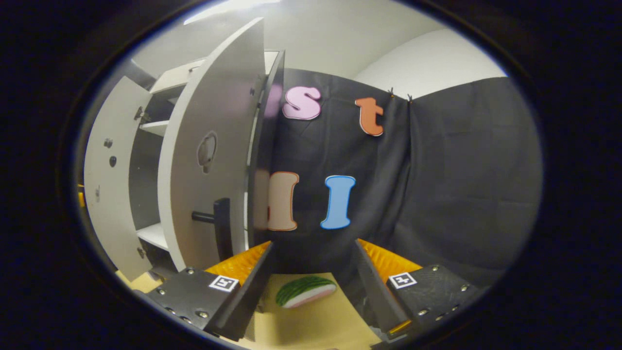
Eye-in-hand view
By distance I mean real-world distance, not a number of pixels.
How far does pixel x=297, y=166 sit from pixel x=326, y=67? Roughly 2212 millimeters
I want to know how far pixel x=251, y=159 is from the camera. Roughly 320 millimeters
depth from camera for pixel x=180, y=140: Roughly 99 millimeters
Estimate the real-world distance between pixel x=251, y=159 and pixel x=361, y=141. Roughly 649 millimeters
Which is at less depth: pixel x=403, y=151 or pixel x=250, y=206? Pixel x=250, y=206
